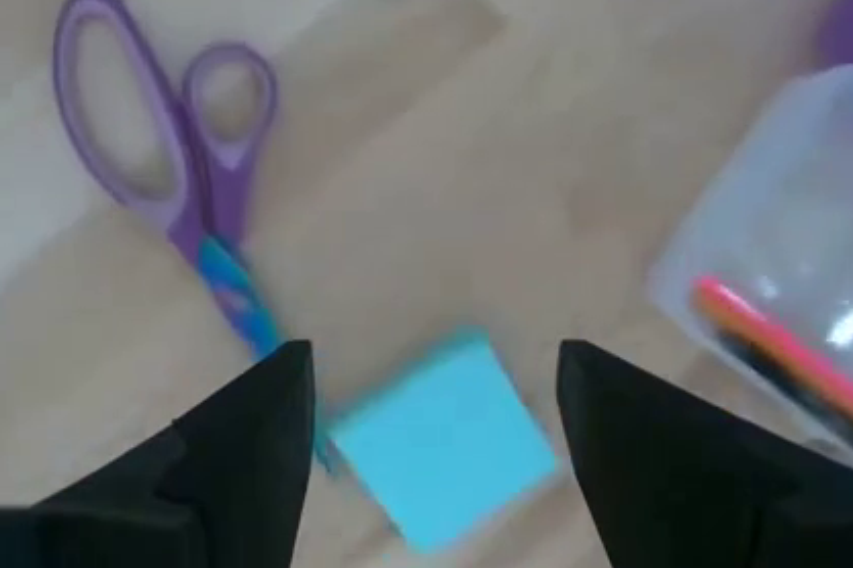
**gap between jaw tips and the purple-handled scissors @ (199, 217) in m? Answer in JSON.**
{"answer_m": 0.159}

